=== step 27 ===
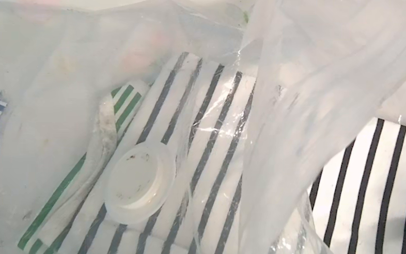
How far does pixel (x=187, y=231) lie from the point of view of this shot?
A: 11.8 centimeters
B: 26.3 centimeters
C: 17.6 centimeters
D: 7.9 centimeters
B
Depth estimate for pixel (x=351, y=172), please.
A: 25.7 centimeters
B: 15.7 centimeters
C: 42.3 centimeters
A
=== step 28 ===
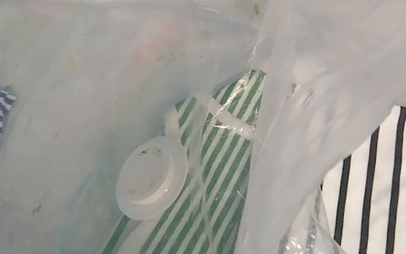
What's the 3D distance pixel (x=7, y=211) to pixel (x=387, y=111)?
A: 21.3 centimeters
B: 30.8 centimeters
B
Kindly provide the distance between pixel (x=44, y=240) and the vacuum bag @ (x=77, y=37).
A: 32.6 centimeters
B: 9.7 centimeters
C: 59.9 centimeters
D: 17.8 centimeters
D
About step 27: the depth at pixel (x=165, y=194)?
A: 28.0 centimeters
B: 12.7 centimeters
A
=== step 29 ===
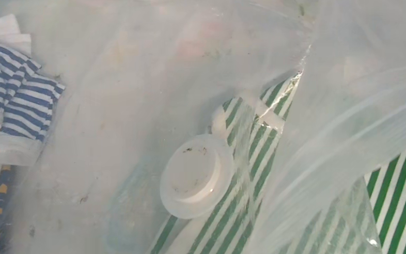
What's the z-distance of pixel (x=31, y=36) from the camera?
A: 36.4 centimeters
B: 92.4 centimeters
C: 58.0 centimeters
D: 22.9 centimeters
A
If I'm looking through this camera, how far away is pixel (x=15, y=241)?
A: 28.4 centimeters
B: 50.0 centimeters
A
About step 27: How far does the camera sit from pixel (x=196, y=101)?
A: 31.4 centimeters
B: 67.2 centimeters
A
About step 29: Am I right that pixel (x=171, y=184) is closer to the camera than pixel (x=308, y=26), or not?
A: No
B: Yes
B
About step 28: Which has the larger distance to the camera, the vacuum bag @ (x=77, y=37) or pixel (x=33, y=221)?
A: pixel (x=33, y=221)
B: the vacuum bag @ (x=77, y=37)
B
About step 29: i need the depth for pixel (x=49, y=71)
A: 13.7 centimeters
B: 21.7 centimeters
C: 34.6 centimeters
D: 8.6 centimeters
C
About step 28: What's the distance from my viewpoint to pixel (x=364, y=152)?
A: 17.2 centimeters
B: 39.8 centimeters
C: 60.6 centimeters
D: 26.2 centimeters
D
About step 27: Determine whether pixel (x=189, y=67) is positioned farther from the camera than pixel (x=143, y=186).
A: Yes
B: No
A
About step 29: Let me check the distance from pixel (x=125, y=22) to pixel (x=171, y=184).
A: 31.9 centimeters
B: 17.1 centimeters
B
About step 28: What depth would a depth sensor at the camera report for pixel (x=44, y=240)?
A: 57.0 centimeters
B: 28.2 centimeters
B
